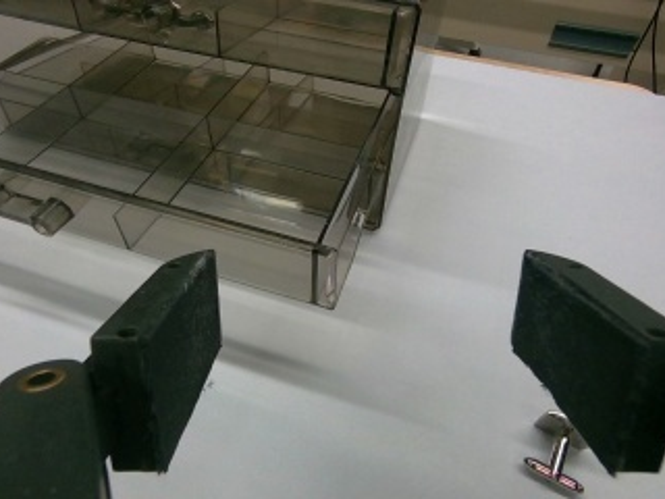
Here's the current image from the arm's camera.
Prompt: What's the camera's distance to the point at <620, 113>, in cm? Leave out the unit.
Response: 34.6

Prompt: Is the point at <439, 358> nearer than 30 cm to the camera or not? (yes/no)
Response: Yes.

Prompt: Please tell me the depth of the point at <520, 111> as seen from the camera. Measure in cm. Leave out the unit.
Response: 33.6

Prompt: Looking at this photo, would you say the point at <136, 177> is nearer to the camera than the point at <553, 34>? (yes/no)
Response: Yes.

Prompt: how far away is the point at <208, 190> from the camera in this shot
Measure in cm. Leave out the unit.
Response: 24.1

